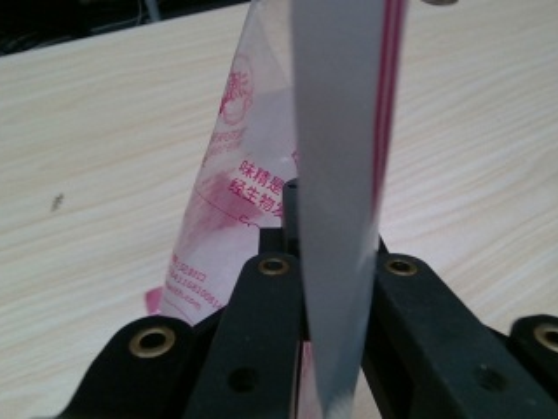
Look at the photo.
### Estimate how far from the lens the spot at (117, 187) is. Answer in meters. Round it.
0.26

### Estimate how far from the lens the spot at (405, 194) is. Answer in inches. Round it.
10

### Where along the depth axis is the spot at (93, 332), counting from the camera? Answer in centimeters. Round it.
20

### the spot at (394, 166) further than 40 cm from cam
no

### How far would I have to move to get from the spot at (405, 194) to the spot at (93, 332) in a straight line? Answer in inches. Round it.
8

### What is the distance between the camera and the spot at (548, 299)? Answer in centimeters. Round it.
21

